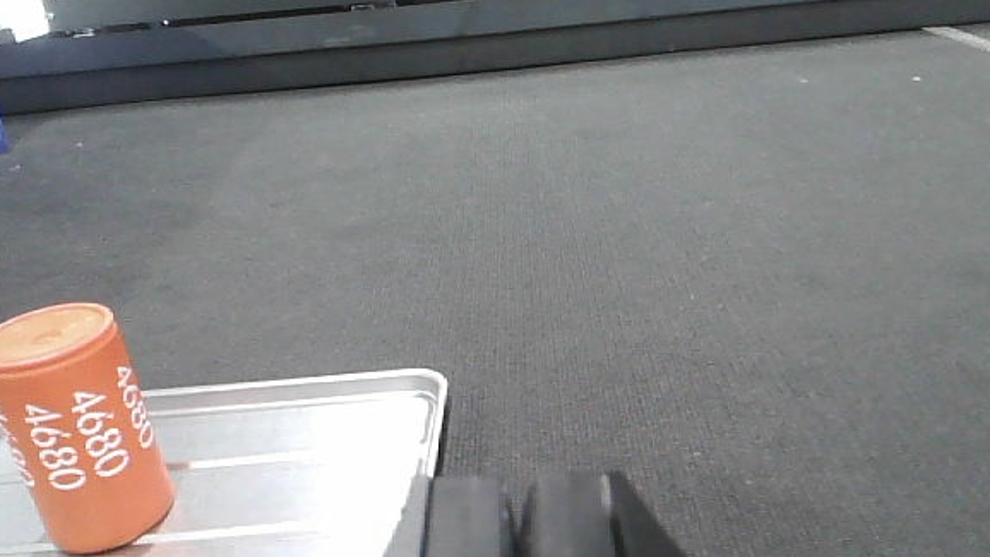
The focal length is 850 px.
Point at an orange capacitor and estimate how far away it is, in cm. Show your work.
Position in the image: (53, 367)
Edge pixels: (31, 312), (127, 541)
Size in the image = sqrt((127 - 31)^2 + (541 - 312)^2) = 248 px
Actual size ≈ 9.0 cm
Distance from the camera = focal length * actual size / size in the image = 850 * 9.0 / 248 = 30.8 cm
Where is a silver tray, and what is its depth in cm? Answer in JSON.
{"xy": [293, 470], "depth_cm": 34.7}
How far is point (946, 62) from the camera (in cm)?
82.4
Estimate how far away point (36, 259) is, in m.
0.594
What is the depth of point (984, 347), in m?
0.382
